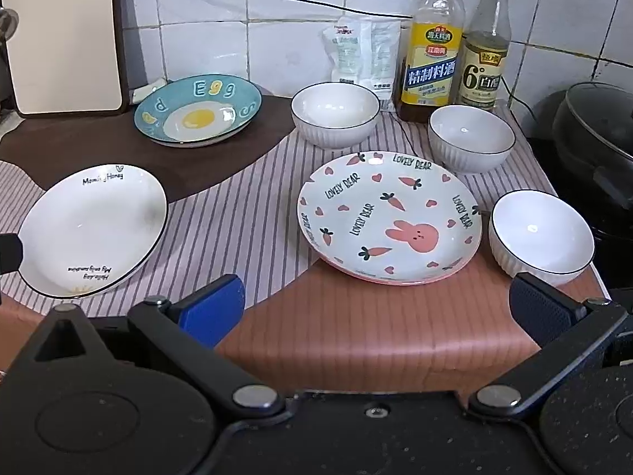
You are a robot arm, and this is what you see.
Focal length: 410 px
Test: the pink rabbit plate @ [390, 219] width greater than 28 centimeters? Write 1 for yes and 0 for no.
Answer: 0
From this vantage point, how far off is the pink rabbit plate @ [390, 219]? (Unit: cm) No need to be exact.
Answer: Somewhere near 47 centimeters.
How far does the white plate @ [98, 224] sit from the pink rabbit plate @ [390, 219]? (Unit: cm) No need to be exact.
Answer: Just about 35 centimeters.
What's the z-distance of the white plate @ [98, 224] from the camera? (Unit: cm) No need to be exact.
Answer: 41 centimeters.
